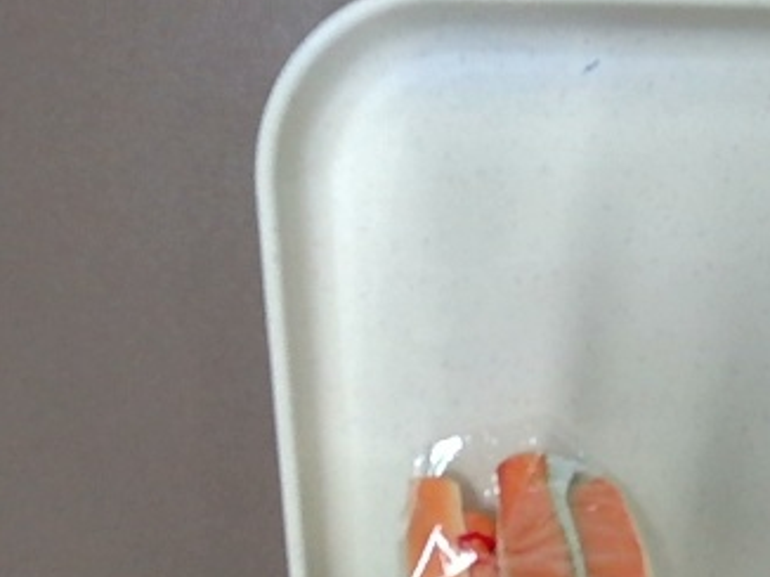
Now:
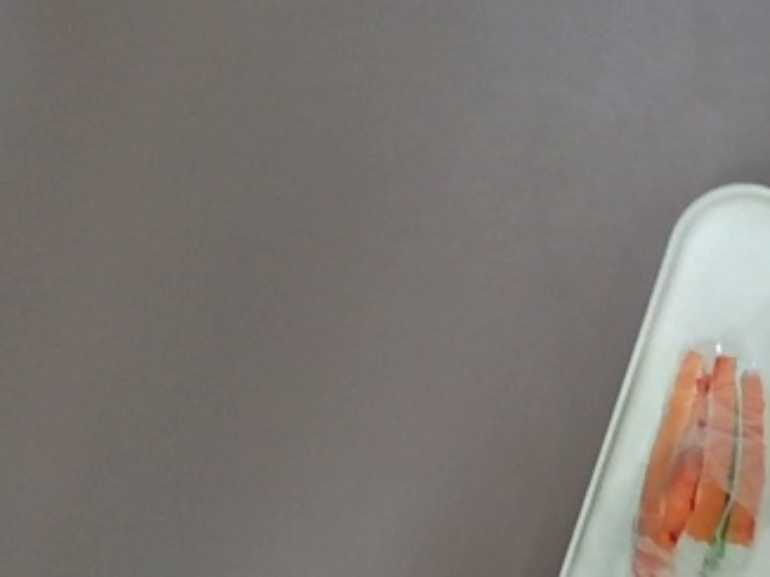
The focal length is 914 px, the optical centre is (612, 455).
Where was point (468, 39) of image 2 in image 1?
out of view
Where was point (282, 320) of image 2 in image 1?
out of view
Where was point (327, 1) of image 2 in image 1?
out of view
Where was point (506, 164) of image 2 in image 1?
out of view
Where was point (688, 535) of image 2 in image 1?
out of view
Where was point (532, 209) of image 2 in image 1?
out of view
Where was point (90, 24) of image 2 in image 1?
out of view
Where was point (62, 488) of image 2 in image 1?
out of view
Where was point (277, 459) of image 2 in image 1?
out of view
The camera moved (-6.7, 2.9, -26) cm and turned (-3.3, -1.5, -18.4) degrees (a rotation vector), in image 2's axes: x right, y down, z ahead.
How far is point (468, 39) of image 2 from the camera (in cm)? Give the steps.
In image 1: out of view, so can't triangulate
Depth by eye ~ 41.4 cm
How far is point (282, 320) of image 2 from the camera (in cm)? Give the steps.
In image 1: out of view, so can't triangulate
Depth by eye ~ 46.6 cm
